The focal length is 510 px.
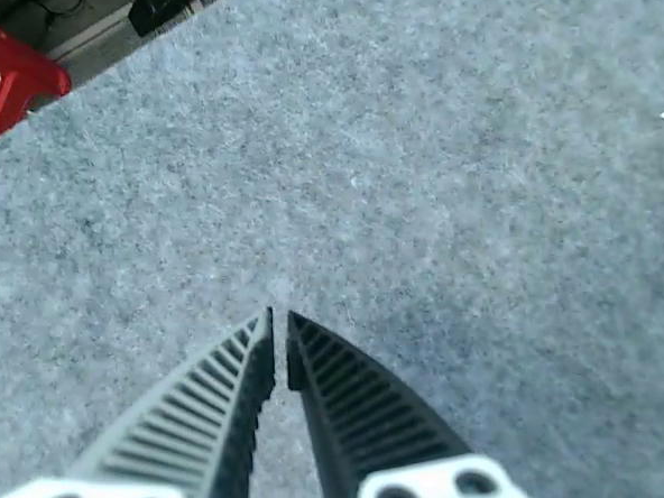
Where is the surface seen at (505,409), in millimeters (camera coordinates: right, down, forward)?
(58, 54, 171)

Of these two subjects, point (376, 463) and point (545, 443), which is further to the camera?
point (545, 443)

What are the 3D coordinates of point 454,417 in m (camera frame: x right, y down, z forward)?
(0.042, 0.058, 0.173)

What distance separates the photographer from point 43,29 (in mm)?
1180

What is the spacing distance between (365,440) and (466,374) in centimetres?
9.6

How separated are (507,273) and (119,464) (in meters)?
0.14

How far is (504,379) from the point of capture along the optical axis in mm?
172

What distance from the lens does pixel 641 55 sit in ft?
0.57

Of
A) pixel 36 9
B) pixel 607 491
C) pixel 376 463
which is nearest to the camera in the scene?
pixel 376 463

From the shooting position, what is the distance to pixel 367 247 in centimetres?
18.0

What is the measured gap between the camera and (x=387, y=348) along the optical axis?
17.7 centimetres

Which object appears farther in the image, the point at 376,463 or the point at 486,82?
the point at 486,82

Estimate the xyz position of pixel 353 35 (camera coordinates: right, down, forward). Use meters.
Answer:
(0.008, -0.077, 0.184)

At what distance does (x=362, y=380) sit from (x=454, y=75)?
12.3 centimetres

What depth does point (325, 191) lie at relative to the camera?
0.18m

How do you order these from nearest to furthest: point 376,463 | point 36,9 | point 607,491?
point 376,463, point 607,491, point 36,9

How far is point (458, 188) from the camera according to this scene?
0.18 m

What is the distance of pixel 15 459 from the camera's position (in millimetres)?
190

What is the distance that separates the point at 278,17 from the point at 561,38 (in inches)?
3.90

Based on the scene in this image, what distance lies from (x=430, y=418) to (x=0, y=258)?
0.18 metres

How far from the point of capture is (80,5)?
1169mm

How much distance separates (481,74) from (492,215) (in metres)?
0.05

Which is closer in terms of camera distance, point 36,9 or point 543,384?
point 543,384
